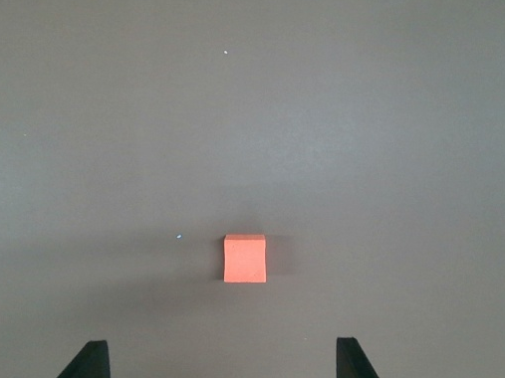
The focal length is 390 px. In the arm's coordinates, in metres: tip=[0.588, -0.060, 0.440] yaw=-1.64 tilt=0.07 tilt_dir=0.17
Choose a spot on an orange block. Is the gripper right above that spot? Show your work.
Orange block: at (244, 249)
Going straight down, the gripper lands at: (244, 230)
Gap right in the picture ~ 0.001 m
Gap up in the picture ~ -0.021 m
Picture right, in the arm's axes = (cos(yaw), sin(yaw)) = (cos(-1.64), sin(-1.64)) = (-0.069, -0.998)
Picture up, in the arm's axes = (-sin(yaw), cos(yaw)) = (0.998, -0.069)
Move = gap right * picture right + gap up * picture up = 0.001 * (-0.069, -0.998) + (-0.021) * (0.998, -0.069) = (-0.021, 0.000) m
New position = tip + move = (0.588, -0.060) + (-0.021, 0.000) = (0.567, -0.060) m
Distance to move = sqrt((-0.021)**2 + 0.000**2) = 0.021 m
Lined up (within 0.02 m)? 0.021 >= 0.02, so no
